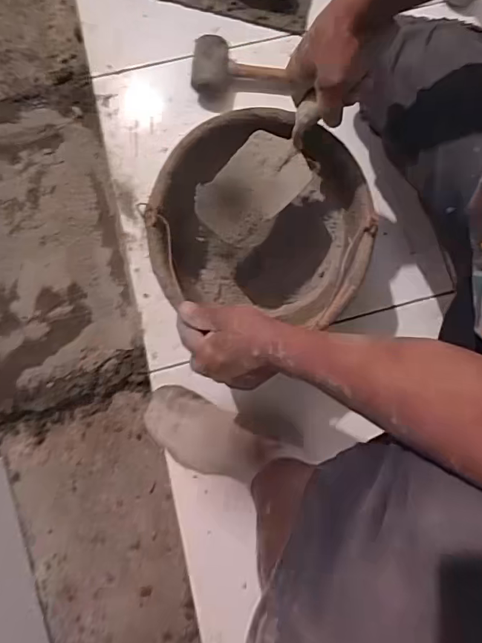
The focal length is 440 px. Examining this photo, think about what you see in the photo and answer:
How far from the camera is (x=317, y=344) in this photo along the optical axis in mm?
411

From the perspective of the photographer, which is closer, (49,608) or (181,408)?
(181,408)

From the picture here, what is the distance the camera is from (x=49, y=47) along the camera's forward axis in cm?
71.4

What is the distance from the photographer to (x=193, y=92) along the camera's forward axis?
0.672m

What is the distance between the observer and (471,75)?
0.443 m

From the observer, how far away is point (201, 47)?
2.048 ft

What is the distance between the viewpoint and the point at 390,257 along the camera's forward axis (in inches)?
27.81

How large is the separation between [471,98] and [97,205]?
570mm

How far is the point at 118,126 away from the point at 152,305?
30.2cm

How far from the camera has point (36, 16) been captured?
711mm

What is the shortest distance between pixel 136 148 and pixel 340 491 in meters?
0.571

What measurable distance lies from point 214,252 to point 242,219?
0.149 meters

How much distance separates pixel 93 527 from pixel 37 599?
0.360ft

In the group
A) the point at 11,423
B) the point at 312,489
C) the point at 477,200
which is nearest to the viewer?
the point at 477,200

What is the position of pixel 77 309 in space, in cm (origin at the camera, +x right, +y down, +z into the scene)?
(-25.6, -3.6, 71.8)

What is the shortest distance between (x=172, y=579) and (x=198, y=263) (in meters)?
0.483

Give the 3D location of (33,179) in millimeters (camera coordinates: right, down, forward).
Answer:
(-344, -245, 705)

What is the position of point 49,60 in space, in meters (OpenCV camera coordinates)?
(-0.351, -0.480, 0.716)

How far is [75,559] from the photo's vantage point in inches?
31.04

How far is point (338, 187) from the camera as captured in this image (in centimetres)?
55.6

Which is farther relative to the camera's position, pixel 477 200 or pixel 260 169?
pixel 260 169

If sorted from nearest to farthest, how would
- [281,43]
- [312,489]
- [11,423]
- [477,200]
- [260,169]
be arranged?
1. [477,200]
2. [312,489]
3. [260,169]
4. [281,43]
5. [11,423]

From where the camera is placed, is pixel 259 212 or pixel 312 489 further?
pixel 259 212
